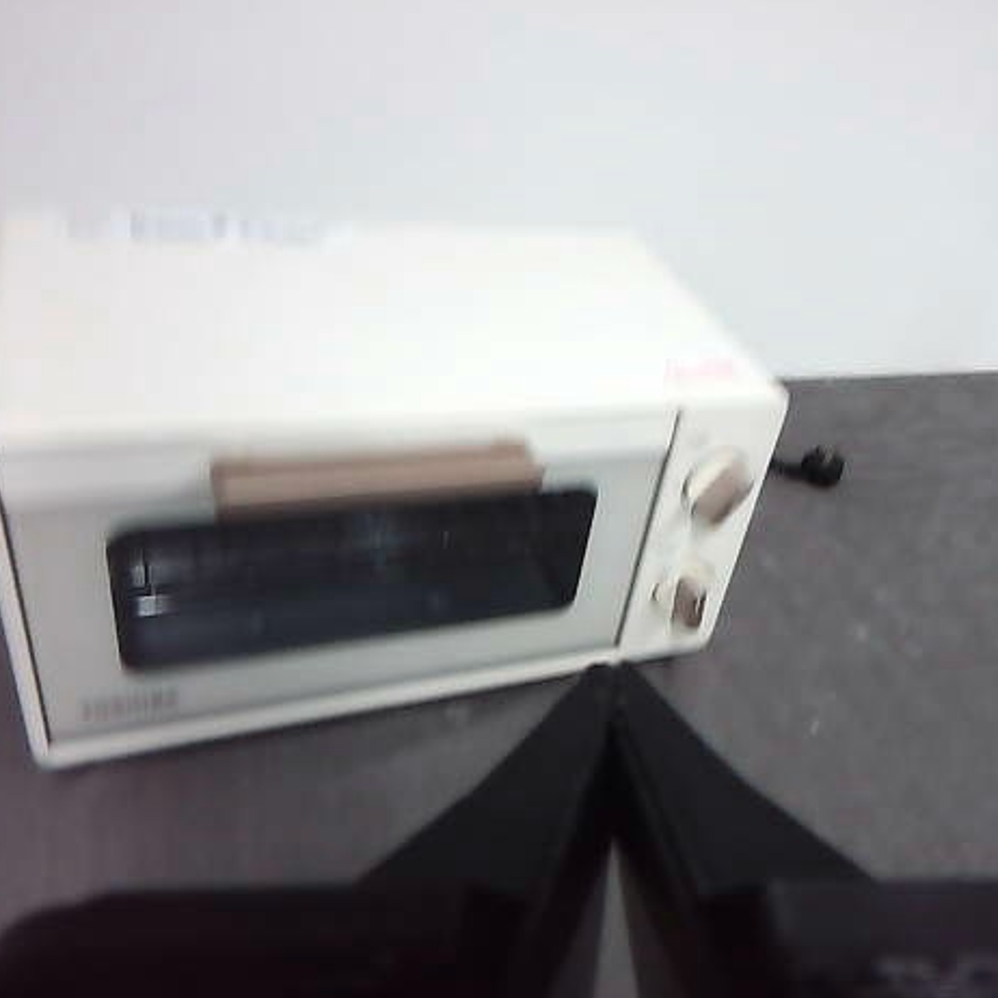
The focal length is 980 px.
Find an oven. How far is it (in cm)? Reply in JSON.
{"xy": [359, 487], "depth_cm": 40.0}
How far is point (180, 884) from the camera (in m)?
0.451
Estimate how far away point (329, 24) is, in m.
0.651
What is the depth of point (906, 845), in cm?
54.3
